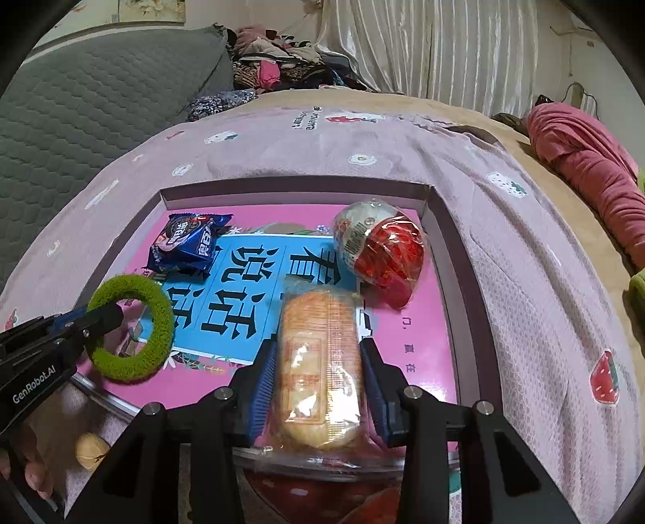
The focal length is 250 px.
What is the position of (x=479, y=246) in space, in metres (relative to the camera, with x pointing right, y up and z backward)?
(0.144, 0.032, -0.188)

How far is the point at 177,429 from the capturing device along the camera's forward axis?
0.184 feet

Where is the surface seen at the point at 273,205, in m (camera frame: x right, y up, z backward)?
(-0.047, 0.077, -0.239)

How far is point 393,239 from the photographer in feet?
0.446

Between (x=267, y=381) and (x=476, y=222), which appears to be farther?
(x=476, y=222)

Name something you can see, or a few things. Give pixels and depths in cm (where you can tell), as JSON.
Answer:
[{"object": "book", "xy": [241, 290], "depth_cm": 17.3}, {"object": "hair tie", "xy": [131, 329]}]

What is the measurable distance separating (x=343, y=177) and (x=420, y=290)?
12.9 cm

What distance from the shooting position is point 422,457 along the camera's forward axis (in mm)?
46

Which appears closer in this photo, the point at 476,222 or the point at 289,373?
the point at 289,373

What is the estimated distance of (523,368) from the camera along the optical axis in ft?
0.381

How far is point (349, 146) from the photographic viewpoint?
1.064ft

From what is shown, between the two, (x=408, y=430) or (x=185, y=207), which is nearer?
(x=408, y=430)

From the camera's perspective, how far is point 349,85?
1443 millimetres

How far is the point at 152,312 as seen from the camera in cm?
14.1

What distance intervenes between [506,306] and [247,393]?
7.18 inches

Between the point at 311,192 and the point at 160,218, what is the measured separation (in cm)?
17.9

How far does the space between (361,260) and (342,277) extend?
0.112 feet

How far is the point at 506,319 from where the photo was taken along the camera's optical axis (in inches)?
5.54
